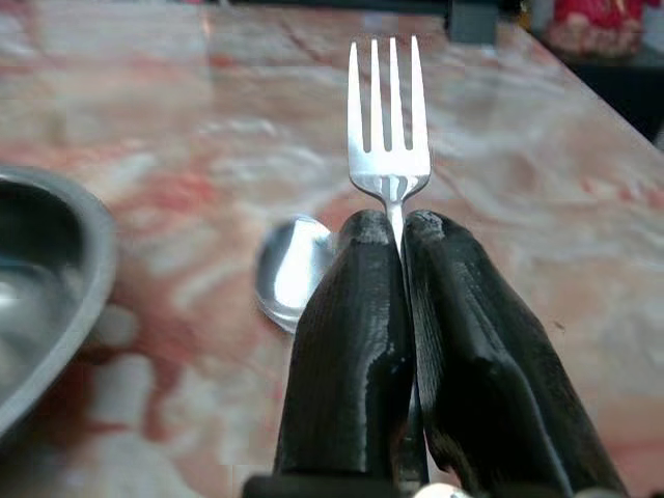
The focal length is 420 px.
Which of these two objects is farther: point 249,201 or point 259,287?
point 249,201

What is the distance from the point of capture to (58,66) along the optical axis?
1.422ft

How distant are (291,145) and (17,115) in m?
0.223

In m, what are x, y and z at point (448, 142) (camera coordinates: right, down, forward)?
(0.089, -0.079, 0.323)

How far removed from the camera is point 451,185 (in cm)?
27.2

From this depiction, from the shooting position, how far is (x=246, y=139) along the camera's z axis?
1.029ft

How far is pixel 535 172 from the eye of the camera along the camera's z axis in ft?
0.953

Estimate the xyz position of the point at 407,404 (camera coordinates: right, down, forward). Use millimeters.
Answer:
(11, 23, 63)

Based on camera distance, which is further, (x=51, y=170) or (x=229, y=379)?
(x=51, y=170)

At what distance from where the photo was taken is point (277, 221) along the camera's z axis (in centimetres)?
23.4

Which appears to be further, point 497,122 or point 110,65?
point 110,65

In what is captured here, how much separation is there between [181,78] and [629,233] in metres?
0.397

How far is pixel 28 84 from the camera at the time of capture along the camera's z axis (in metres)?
0.390

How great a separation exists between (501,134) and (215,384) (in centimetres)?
29.4

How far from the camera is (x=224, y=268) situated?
0.668 feet

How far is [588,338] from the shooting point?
0.575 feet

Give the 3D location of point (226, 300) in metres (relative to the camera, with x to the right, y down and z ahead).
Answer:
(-0.047, 0.024, 0.188)

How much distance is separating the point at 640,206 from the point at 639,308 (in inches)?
4.04

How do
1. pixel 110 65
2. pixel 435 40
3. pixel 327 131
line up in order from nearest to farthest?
pixel 327 131
pixel 110 65
pixel 435 40

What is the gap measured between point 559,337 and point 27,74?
505 mm

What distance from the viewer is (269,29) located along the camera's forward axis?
606 mm

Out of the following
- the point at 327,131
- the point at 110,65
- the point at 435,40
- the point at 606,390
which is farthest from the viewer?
the point at 435,40

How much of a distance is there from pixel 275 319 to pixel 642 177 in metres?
0.280
